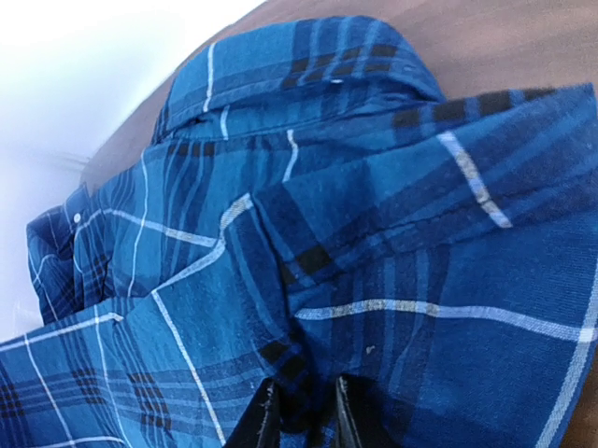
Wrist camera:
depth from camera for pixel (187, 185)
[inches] Roughly 5 in from the viewpoint.
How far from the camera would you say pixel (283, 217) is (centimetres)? I'd say 9 cm.
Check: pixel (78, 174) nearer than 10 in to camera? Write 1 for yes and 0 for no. 0
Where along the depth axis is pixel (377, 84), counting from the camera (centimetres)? About 9 cm from the camera.
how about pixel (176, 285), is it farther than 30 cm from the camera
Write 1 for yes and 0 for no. 0
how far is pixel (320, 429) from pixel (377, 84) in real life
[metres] Roughly 0.11 m in a straight line.
